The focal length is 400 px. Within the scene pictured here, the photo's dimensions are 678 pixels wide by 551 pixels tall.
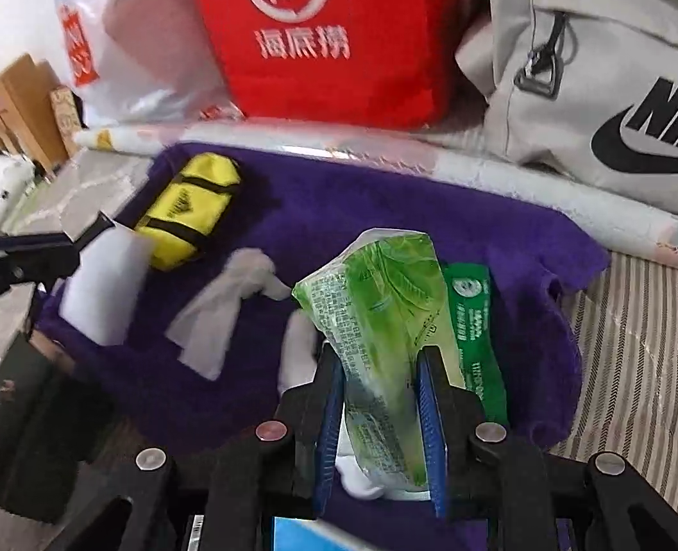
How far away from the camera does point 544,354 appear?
0.544ft

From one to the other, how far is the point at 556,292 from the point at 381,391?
0.364 ft

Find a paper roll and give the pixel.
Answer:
(598, 211)

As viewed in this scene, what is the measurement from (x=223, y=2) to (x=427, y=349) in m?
0.35

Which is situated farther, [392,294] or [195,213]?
[195,213]

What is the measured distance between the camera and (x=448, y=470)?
66mm

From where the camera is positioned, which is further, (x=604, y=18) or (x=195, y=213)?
(x=195, y=213)

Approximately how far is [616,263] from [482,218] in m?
0.11

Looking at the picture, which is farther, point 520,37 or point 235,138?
point 235,138

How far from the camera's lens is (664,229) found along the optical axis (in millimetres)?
194

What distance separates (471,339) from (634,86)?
7.52 inches

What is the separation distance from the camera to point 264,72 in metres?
0.35

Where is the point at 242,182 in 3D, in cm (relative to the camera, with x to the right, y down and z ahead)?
(-7.9, -7.4, 30.6)

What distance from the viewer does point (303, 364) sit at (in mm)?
198

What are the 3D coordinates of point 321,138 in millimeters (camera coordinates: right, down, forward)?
(-15, -107, 296)

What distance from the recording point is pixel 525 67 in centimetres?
22.3

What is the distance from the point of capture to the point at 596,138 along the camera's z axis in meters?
0.21

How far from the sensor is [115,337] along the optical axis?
241 millimetres
